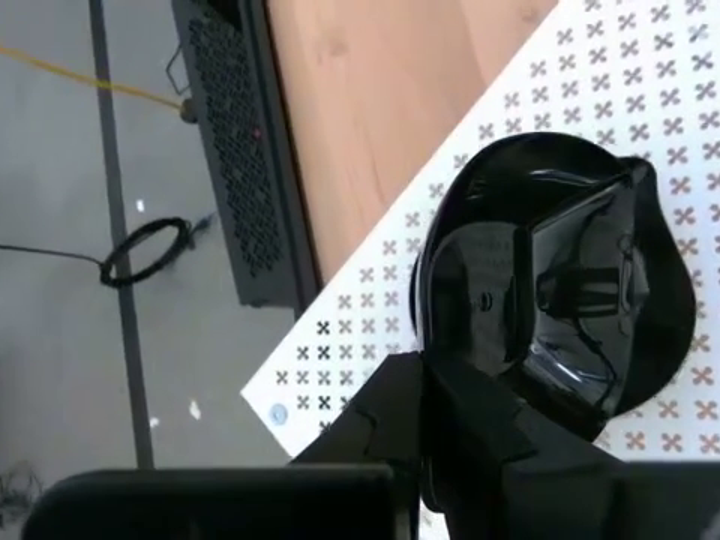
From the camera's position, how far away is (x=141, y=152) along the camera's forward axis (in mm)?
1674

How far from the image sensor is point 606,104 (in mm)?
180

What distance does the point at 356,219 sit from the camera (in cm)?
36.9

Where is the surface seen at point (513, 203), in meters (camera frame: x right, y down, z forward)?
(0.038, -0.017, 0.121)

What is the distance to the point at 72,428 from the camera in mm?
1645

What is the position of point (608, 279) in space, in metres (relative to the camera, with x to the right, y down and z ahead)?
(0.064, 0.003, 0.124)

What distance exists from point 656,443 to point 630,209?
0.286 feet

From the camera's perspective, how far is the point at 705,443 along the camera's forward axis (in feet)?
0.504

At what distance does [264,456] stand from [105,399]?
2.119 ft

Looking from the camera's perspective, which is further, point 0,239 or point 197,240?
point 0,239

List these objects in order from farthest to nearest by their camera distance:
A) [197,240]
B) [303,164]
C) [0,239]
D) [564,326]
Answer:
[0,239]
[197,240]
[303,164]
[564,326]

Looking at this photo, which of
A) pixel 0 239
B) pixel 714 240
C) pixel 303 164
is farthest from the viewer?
pixel 0 239

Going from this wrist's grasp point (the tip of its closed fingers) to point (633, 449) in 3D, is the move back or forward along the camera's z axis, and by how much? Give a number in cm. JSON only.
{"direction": "forward", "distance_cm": 5.3}

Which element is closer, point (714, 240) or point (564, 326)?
point (564, 326)

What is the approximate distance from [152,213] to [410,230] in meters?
1.586

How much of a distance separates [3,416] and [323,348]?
212.5cm

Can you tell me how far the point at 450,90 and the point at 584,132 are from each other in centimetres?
18.8

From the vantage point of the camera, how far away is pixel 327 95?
0.397m

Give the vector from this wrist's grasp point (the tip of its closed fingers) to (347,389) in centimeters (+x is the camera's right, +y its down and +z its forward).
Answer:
(-1.8, 3.1, 9.9)

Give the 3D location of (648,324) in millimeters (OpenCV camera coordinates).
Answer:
(78, 15, 128)

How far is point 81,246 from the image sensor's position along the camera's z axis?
174.1 centimetres

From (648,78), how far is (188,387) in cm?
148.6

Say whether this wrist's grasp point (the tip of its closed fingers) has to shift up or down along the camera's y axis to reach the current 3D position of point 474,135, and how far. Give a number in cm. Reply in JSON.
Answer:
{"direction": "up", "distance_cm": 7.6}

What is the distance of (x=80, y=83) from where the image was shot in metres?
1.862

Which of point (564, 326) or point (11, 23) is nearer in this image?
point (564, 326)

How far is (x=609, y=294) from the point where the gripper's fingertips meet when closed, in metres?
0.056

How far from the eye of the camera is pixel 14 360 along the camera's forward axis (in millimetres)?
1816
